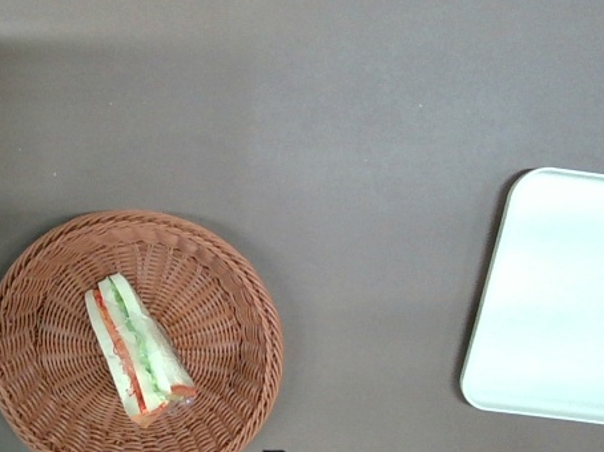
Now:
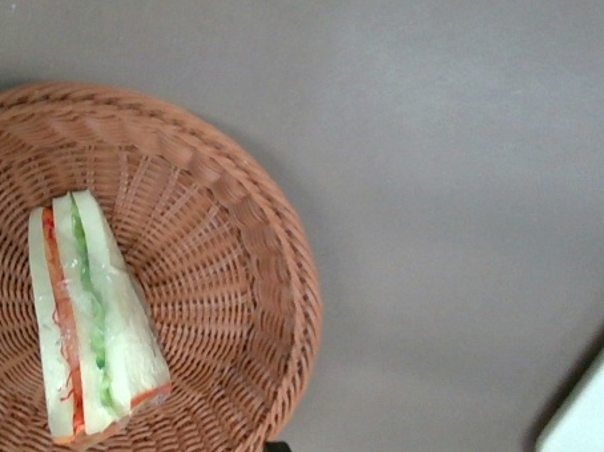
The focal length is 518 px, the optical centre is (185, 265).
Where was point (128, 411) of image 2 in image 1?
[171, 395]
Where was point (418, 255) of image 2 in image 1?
[337, 271]
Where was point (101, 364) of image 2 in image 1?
[149, 371]
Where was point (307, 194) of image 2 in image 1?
[256, 247]
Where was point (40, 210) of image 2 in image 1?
[91, 291]
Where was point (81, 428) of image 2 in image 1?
[145, 410]
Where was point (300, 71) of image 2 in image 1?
[232, 175]
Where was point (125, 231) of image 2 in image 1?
[146, 294]
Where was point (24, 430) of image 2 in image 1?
[102, 446]
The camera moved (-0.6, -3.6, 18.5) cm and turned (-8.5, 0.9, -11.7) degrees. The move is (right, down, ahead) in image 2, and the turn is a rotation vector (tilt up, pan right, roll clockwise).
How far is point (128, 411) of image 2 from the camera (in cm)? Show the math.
Match in image 1: (171, 395)
Lens distortion: small
Without the rotation = (171, 395) rotated by (8.5, -0.9, 11.7) degrees = (146, 310)
Parallax in y = 310 − 411 = -101 px
Pixels from centre = 310 − 265 = 45 px
Depth = (focal length × move down − pixels from centre × move ahead) ÷ parallax = (518 × (-3.6) − 45 × 18.5) ÷ (-101) = (-1864.8 − 832.5) ÷ (-101) = -2697.3 ÷ (-101) = 26.7 cm
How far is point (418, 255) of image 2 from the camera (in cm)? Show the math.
Match in image 1: (337, 271)
Lens distortion: small
Without the rotation = (337, 271) rotated by (8.5, -0.9, 11.7) degrees = (332, 224)
Parallax in x = 332 − 418 = -86 px
Pixels from centre = 332 − 185 = 147 px
Depth = (focal length × move right − pixels from centre × move ahead) ÷ parallax = (518 × (-0.6) − 147 × 18.5) ÷ (-86) = (-310.8 − 2719.5) ÷ (-86) = -3030.3 ÷ (-86) = 35.2 cm
